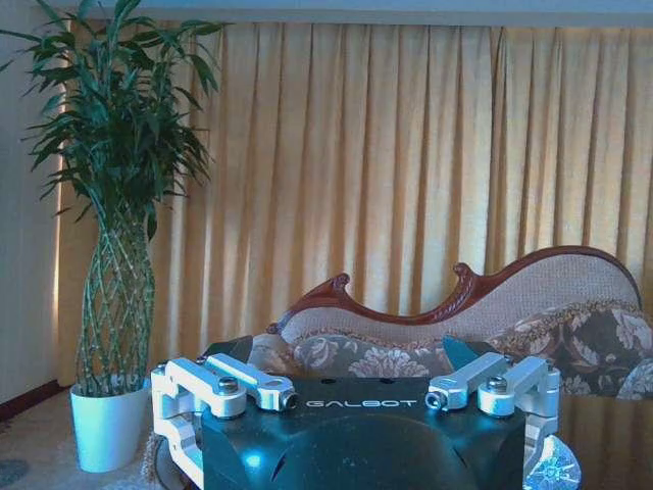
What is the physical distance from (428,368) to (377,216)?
41.16 inches

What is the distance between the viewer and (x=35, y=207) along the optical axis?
90.42 inches

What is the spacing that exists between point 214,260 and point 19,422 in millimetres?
1328

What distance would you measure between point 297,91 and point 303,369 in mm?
1656

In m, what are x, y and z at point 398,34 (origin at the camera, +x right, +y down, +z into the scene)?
(0.420, -1.286, 2.375)

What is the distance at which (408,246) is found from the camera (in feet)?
7.836

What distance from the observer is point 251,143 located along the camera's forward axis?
96.12 inches

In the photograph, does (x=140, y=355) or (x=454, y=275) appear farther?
(x=454, y=275)

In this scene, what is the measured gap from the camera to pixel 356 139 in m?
2.403

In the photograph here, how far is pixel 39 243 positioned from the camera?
91.92 inches

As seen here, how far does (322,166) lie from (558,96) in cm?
145.8

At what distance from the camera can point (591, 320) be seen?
61.55 inches

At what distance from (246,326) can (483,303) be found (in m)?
1.385

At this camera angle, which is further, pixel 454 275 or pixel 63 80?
pixel 454 275

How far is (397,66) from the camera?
2.380 meters

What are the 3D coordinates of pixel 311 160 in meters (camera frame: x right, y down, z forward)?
(-0.098, -0.539, 2.422)

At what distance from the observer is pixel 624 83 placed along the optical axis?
232.5 cm

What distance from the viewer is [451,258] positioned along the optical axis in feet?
7.775

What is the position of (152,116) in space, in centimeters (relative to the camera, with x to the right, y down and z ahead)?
(-71.1, -54.0, 161.7)

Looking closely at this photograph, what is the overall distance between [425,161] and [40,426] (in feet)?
8.455

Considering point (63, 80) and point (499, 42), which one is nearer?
point (63, 80)
